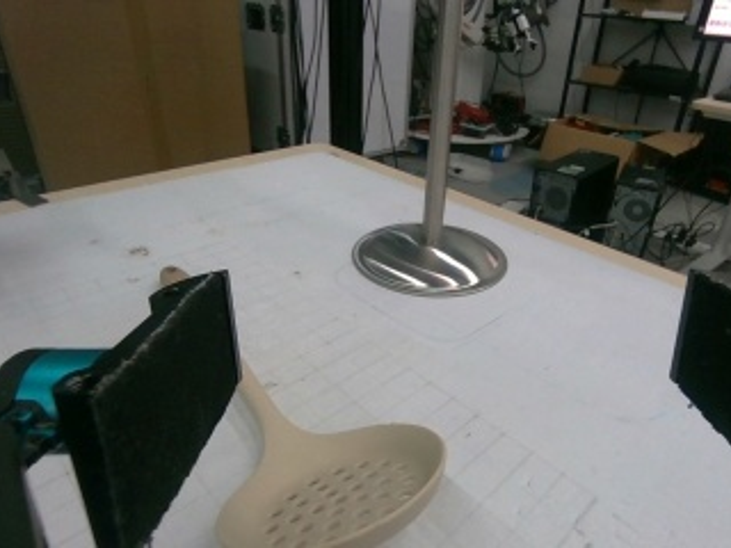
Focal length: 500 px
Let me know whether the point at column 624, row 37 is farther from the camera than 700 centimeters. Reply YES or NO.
NO
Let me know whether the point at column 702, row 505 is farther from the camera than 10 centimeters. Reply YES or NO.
YES
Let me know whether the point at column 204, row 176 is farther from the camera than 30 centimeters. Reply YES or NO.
YES
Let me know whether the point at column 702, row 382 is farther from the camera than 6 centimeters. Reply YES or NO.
YES
